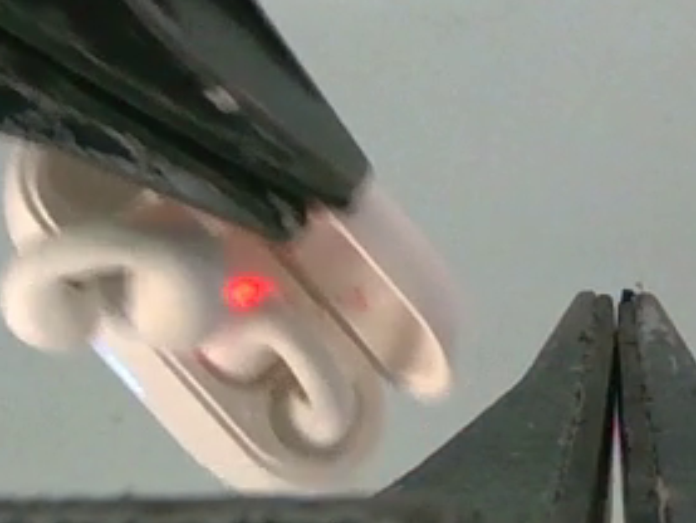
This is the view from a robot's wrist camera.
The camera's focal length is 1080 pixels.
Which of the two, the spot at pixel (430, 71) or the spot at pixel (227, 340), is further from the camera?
spot at pixel (430, 71)
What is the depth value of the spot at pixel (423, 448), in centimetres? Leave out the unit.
40.9
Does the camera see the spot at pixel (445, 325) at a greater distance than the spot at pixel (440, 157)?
no
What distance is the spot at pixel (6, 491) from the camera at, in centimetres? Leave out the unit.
40.7
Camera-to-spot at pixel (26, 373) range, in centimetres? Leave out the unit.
40.7
